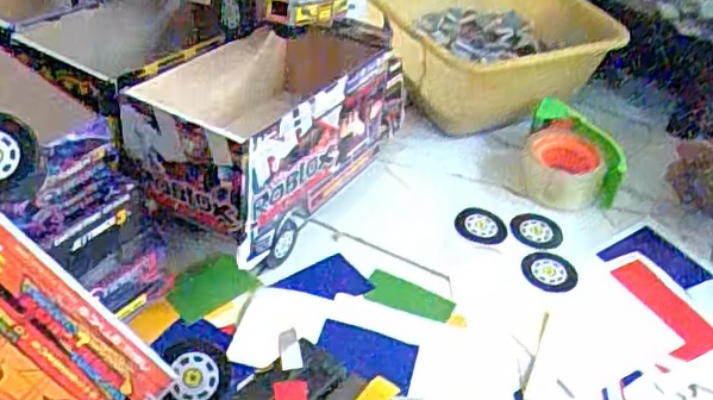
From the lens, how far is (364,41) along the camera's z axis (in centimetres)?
75.6

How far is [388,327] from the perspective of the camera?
65.5 cm

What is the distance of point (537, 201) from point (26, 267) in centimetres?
54.5

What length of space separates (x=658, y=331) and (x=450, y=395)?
0.729 ft

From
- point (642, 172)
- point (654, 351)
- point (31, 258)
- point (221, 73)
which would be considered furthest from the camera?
point (642, 172)

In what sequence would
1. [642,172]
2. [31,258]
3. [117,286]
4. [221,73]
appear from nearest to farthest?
[31,258]
[117,286]
[221,73]
[642,172]

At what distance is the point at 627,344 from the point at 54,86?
55.9 cm

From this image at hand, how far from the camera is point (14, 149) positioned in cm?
43.2

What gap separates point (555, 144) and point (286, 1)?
352mm

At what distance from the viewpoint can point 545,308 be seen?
69.5 cm

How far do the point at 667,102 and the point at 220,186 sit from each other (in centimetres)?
55.4

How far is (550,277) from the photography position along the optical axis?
72.0 cm

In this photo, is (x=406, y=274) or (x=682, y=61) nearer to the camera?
(x=406, y=274)

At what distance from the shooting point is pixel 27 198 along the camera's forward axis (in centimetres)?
51.5

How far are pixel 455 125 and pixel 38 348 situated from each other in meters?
0.56

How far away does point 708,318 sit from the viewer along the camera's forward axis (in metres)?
0.70

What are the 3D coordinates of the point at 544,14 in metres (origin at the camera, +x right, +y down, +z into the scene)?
(0.250, -0.246, 0.961)

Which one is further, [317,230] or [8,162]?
[317,230]

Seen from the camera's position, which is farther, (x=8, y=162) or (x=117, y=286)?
(x=117, y=286)

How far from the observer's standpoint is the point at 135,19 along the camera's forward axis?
2.424 ft

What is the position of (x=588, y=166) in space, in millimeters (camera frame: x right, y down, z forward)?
(259, -38, 807)

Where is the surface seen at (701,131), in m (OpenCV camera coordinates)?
(0.392, -0.078, 0.820)

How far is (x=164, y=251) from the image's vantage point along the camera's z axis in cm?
61.7
